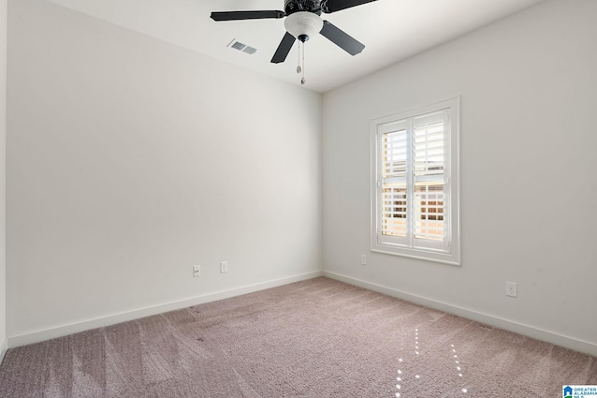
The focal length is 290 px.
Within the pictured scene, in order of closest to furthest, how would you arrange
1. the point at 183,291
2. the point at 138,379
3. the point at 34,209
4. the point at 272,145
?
the point at 138,379 → the point at 34,209 → the point at 183,291 → the point at 272,145

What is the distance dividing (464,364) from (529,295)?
978mm

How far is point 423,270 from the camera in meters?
3.25

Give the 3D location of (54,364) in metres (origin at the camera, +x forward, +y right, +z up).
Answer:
(2.08, -1.74, -1.18)

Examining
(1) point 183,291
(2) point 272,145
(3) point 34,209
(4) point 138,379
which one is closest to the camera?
(4) point 138,379

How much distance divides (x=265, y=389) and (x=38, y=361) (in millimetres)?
1708

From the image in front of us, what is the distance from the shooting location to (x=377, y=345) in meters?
2.37

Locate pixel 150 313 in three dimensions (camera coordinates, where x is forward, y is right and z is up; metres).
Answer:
(2.95, -1.50, -1.16)

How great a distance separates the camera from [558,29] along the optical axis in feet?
7.74

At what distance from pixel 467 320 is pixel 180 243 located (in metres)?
3.02

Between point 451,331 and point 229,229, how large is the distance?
2.52m

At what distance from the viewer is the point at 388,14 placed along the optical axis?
2.58 m

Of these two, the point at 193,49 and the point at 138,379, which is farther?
the point at 193,49

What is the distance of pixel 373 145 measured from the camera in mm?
3758

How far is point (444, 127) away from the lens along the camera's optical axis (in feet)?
10.1

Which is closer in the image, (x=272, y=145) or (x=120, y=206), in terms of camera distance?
(x=120, y=206)

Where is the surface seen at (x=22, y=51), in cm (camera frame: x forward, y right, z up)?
(236, -223, 119)

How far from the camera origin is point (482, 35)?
2776 millimetres

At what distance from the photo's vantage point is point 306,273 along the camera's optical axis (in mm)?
4313

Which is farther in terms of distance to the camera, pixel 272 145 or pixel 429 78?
pixel 272 145

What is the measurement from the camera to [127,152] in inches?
112

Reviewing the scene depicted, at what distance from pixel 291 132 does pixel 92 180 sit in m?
2.46

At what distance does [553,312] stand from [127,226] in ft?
12.5
